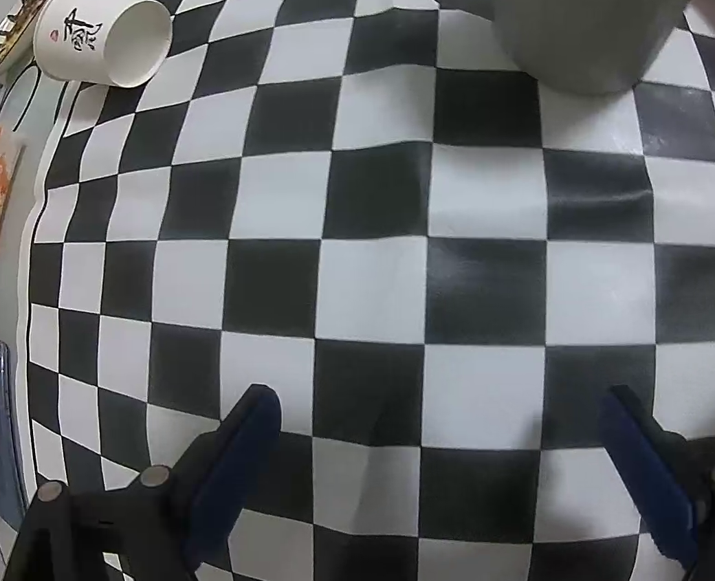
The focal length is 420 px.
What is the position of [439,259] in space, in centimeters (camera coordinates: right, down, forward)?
(3.1, -1.2, 15.5)

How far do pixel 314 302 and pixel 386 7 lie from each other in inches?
5.85

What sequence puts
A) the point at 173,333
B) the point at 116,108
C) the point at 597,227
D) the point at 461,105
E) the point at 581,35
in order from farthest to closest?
the point at 116,108
the point at 173,333
the point at 461,105
the point at 597,227
the point at 581,35

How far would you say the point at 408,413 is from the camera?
0.152 meters

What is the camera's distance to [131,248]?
7.88 inches

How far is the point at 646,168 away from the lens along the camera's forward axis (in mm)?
136

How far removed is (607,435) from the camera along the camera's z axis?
10.1 centimetres

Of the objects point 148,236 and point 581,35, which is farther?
point 148,236

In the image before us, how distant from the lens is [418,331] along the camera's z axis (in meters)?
0.155

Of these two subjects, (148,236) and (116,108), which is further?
(116,108)

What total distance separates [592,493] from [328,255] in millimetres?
140

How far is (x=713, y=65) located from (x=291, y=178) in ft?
0.698

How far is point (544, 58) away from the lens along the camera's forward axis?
135 millimetres

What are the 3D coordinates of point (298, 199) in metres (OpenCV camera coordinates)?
(-0.026, -0.038, 0.175)

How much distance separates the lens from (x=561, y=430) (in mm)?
136

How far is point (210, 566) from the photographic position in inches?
6.67

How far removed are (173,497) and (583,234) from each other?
154 mm

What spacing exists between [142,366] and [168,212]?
0.250 feet

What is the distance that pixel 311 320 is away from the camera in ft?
0.548

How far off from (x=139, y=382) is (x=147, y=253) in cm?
6.4

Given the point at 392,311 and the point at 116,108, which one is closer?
the point at 392,311

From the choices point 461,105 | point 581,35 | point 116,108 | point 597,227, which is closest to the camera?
point 581,35

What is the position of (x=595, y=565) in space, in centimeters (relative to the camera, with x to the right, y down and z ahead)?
(8.9, 11.4, 12.4)
